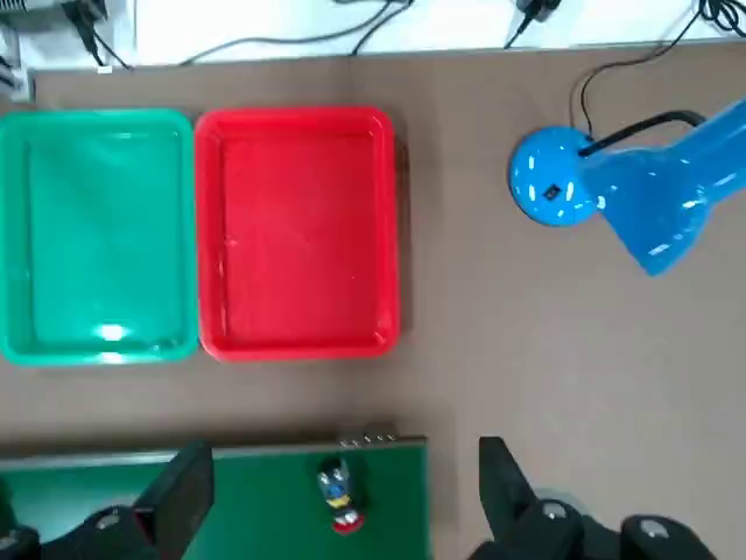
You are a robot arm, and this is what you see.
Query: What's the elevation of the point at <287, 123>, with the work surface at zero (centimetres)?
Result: Measured up from the work surface, the point at <287, 123> is at 2.1 cm.
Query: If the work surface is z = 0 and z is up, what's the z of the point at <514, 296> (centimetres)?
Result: Measured up from the work surface, the point at <514, 296> is at 0.0 cm.
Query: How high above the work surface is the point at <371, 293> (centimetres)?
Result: The point at <371, 293> is 0.0 cm above the work surface.
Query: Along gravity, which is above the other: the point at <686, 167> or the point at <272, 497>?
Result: Of the point at <686, 167> and the point at <272, 497>, the point at <686, 167> is higher.
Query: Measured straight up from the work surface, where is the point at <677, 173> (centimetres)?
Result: Relative to the work surface, the height of the point at <677, 173> is 31.4 cm.
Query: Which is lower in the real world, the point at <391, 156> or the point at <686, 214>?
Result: Of the point at <391, 156> and the point at <686, 214>, the point at <391, 156> is lower.
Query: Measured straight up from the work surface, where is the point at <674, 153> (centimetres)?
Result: Relative to the work surface, the height of the point at <674, 153> is 31.3 cm.
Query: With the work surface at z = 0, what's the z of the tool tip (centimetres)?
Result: To bring its tips level with the work surface, the hand must descend 47.3 cm.
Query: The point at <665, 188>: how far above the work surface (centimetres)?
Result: The point at <665, 188> is 31.1 cm above the work surface.
